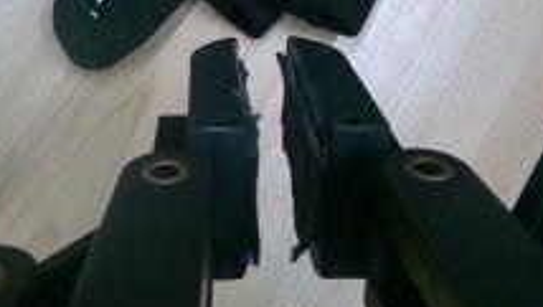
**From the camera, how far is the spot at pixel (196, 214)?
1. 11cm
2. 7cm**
2. 7cm

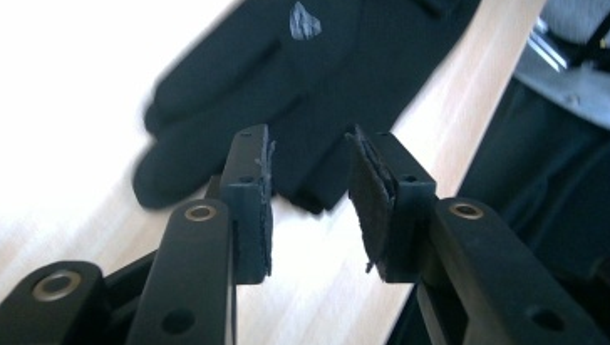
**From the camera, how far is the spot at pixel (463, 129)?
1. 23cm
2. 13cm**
1. 23cm

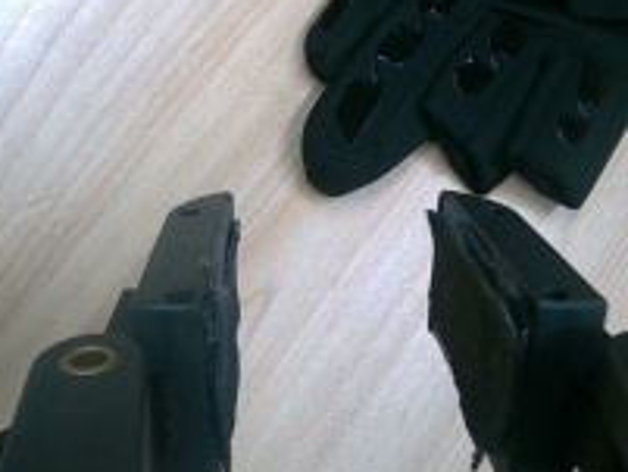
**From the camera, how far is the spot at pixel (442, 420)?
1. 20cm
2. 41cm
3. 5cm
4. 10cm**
1. 20cm

